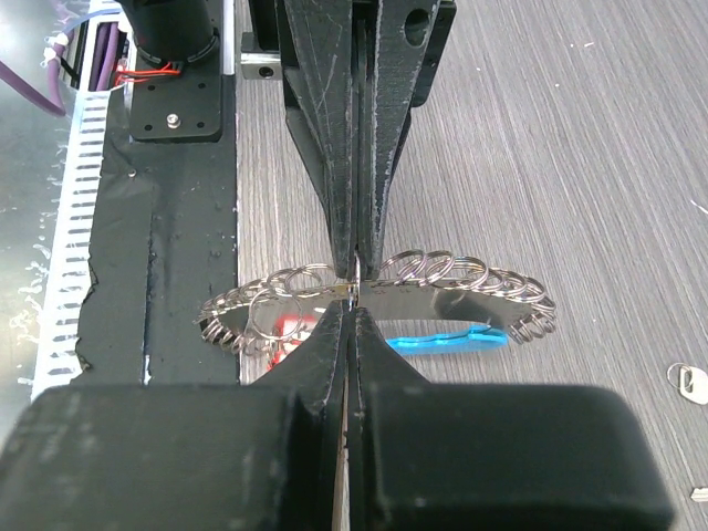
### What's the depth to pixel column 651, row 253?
33.1 cm.

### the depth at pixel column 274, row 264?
30.9 cm.

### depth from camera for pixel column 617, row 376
29.4 cm.

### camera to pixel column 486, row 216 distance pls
33.4 cm.

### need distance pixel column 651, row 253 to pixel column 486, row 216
13.0 cm.

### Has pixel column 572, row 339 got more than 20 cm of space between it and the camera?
Yes.

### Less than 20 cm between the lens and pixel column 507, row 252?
No.

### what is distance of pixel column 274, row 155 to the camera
34.2 cm.

